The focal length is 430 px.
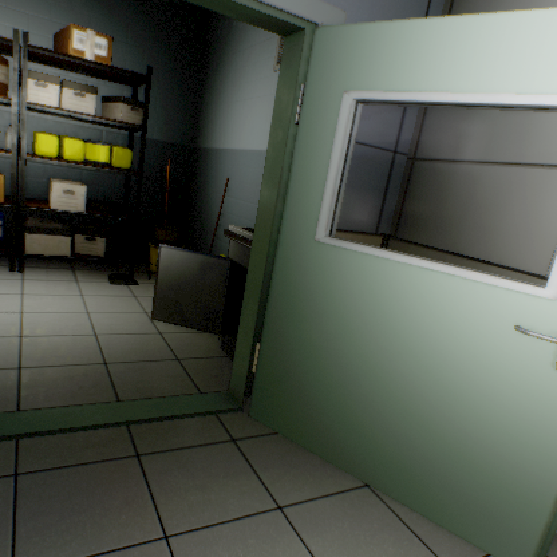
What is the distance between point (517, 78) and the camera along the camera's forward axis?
1.59 meters

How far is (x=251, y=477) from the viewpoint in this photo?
198 centimetres

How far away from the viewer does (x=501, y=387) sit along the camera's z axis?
169 centimetres

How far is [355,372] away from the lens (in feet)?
6.67

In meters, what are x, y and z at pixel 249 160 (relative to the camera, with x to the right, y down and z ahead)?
(-0.30, -1.17, 4.31)

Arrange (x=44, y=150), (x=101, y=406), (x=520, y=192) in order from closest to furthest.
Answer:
1. (x=520, y=192)
2. (x=101, y=406)
3. (x=44, y=150)

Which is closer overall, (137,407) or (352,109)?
(352,109)

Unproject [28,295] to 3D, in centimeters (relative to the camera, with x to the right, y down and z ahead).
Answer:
(-227, 16, 380)

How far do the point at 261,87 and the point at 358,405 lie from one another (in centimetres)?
325

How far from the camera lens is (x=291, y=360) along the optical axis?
224cm

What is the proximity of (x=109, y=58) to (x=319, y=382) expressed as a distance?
399 cm

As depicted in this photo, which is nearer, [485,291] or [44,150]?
[485,291]

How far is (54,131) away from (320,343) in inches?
173

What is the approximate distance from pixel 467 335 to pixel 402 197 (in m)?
1.15

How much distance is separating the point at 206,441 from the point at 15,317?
2069 millimetres

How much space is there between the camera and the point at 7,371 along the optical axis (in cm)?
248

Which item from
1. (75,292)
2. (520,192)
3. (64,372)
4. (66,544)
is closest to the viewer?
(66,544)

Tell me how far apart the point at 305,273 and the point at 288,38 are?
1.21 meters

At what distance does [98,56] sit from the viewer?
427cm

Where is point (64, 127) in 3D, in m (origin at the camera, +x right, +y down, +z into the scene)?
(-2.47, -1.73, 4.91)

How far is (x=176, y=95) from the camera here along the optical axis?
5.42 meters

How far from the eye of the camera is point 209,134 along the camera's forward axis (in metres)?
5.27
